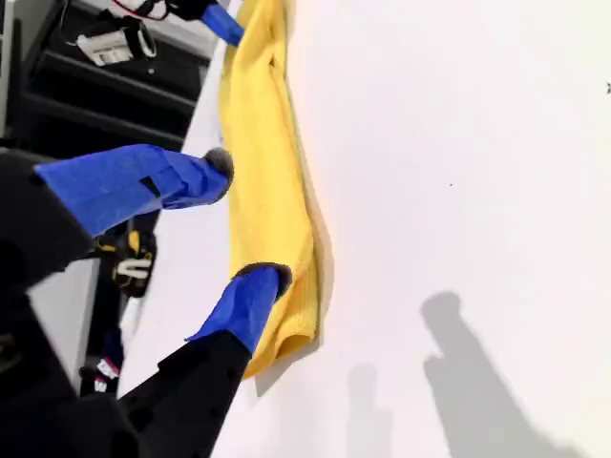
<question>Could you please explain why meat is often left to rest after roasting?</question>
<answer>Resting lets the juices settle back through the meat, so less is lost when it is carved.</answer>
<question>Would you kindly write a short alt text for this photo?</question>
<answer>A gripper with blue-covered fingers reaches towards a folded yellow cloth on a white surface.</answer>
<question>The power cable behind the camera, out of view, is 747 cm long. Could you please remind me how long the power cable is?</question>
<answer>747 cm</answer>
<question>does the towel at (267, 191) sit further than 700 mm away from the lens</question>
<answer>No.</answer>
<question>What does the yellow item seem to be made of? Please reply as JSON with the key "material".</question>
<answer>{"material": "fabric"}</answer>
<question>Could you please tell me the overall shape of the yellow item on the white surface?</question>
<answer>A long, narrow strip</answer>
